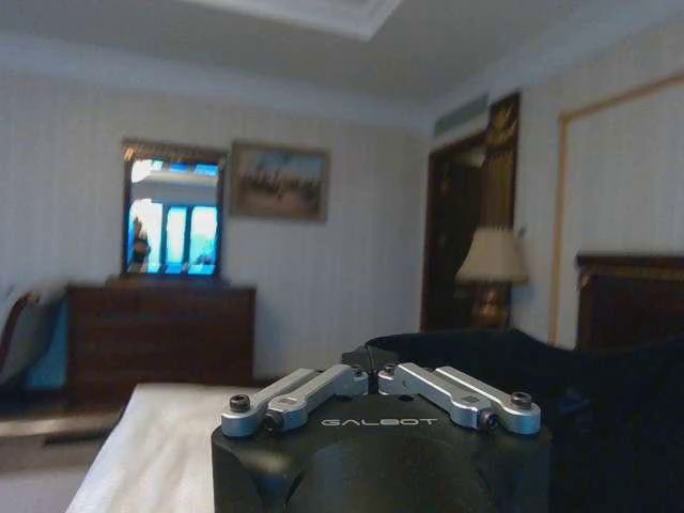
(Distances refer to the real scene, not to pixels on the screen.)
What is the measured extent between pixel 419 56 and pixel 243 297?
6.603ft

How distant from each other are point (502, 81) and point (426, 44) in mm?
616

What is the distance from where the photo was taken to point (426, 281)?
370.6cm

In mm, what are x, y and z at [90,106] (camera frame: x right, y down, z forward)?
(-1770, -1094, 2932)

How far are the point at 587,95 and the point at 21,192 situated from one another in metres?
3.542

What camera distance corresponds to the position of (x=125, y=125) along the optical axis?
9.871ft

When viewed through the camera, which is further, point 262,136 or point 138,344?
point 262,136

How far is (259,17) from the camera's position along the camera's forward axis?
7.960ft

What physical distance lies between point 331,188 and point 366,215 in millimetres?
376

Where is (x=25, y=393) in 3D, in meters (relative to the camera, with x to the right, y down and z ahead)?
(-2.111, 0.872, 2.782)

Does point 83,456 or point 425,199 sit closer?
point 83,456

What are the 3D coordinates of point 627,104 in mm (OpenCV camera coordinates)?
(1376, -766, 2022)

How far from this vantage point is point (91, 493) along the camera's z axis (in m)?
0.866

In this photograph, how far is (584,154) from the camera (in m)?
2.243

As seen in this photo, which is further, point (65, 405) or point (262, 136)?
point (262, 136)

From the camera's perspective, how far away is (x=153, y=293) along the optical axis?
8.771ft

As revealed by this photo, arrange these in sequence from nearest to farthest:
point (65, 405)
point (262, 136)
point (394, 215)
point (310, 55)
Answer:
point (65, 405), point (310, 55), point (262, 136), point (394, 215)

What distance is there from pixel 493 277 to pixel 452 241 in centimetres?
119.9

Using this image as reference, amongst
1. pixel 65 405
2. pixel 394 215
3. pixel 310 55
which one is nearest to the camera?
pixel 65 405

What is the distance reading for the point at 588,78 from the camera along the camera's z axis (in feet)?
7.332

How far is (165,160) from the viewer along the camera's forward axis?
3.061 metres

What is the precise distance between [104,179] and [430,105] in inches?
104.60

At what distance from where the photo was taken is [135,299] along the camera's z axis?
264.1 cm
